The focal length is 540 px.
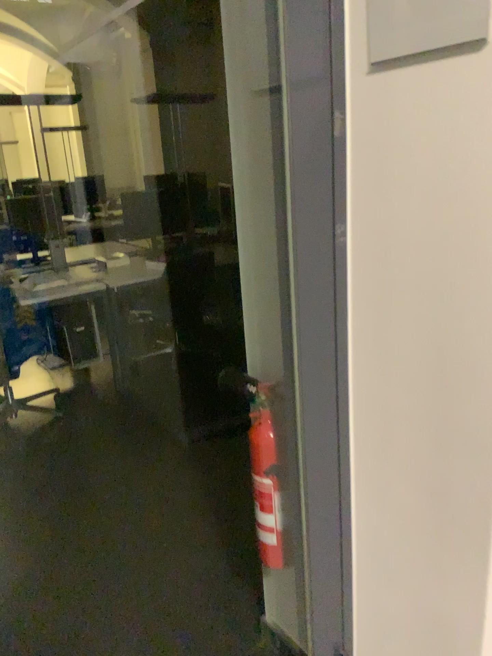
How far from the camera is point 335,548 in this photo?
1203 mm

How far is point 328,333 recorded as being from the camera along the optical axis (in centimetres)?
107

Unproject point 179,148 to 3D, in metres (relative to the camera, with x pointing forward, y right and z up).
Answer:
(4.54, -0.55, 1.43)

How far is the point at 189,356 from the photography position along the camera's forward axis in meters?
4.11

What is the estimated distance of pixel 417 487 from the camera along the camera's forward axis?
40.9 inches

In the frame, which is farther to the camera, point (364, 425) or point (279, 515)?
point (279, 515)

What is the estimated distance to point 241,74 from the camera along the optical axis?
1.21 metres

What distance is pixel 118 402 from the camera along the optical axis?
11.5 feet

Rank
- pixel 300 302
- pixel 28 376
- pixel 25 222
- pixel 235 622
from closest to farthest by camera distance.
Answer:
pixel 300 302, pixel 235 622, pixel 28 376, pixel 25 222

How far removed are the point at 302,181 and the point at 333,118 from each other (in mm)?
134

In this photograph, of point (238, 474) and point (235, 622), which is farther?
point (238, 474)

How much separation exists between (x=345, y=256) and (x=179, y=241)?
342 centimetres

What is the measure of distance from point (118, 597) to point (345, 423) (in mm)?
1287

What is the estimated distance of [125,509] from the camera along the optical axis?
7.87 feet

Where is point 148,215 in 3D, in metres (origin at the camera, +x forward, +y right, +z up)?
(4.15, -0.73, 0.80)

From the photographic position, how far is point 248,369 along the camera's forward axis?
1447 mm

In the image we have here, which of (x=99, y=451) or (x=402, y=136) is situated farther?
(x=99, y=451)

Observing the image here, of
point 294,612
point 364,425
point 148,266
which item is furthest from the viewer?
point 148,266

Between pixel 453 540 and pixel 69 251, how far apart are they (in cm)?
375

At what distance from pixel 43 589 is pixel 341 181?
1.81 meters

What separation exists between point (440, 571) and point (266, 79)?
99cm

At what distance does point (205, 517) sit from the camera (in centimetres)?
232

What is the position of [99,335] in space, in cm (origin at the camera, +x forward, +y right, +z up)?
(369, -98, -10)
